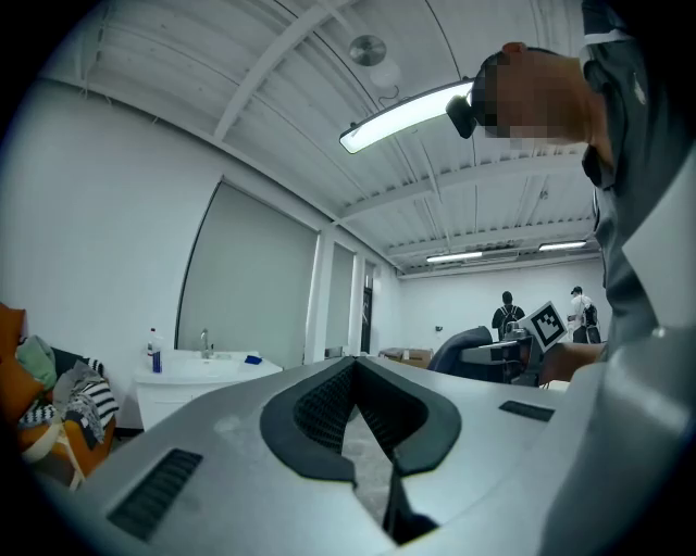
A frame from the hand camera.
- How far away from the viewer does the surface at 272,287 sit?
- 6.1 feet.
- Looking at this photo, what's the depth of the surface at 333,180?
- 6.3 feet.
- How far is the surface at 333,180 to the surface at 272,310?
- 5.9 feet.
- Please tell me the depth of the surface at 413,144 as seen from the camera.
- 4.4 feet.
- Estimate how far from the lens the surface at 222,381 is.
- 2.6 feet.
